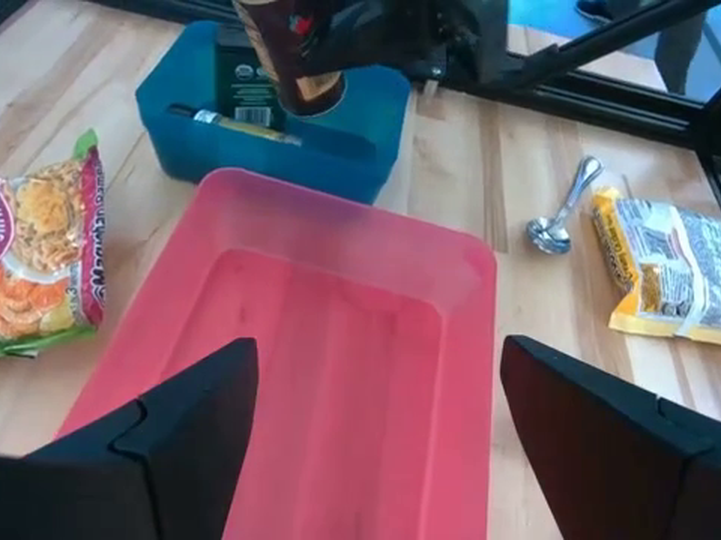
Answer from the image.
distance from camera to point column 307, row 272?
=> Roughly 35.1 centimetres.
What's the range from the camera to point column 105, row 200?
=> Close to 35.5 centimetres.
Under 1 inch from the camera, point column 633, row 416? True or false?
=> False
